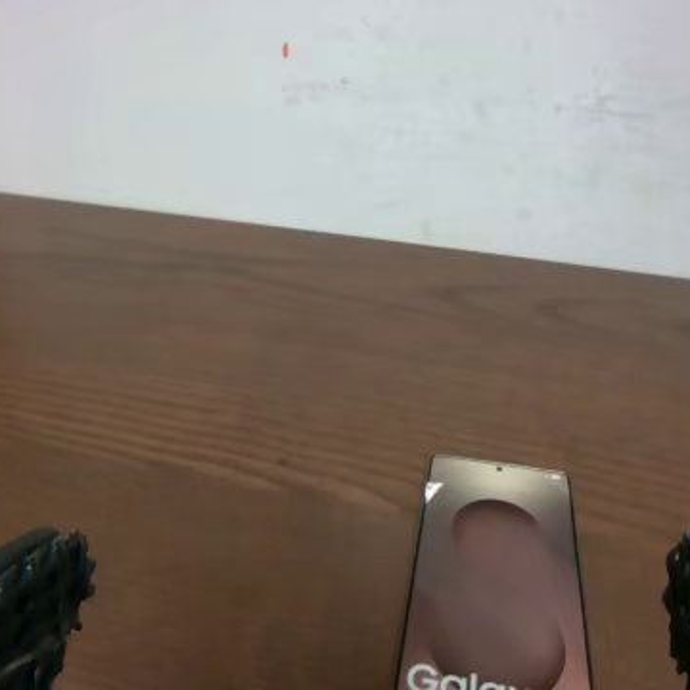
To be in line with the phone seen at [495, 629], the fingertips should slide 49 mm right.
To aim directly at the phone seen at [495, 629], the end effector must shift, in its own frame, down.
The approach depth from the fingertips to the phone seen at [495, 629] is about 108 mm.
